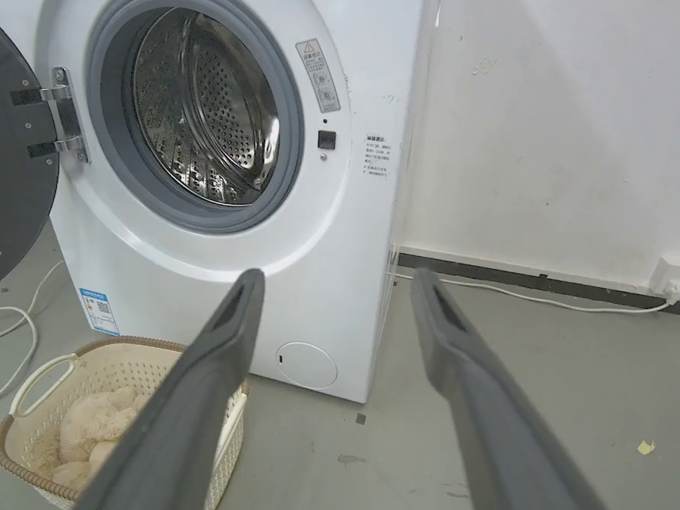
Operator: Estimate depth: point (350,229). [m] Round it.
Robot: 0.49 meters
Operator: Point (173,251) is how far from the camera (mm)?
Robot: 618 millimeters
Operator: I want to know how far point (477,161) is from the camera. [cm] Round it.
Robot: 92 centimeters
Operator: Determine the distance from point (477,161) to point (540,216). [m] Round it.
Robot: 0.22 meters
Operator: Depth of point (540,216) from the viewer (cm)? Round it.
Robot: 95 centimeters
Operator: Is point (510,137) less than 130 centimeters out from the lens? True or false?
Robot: True
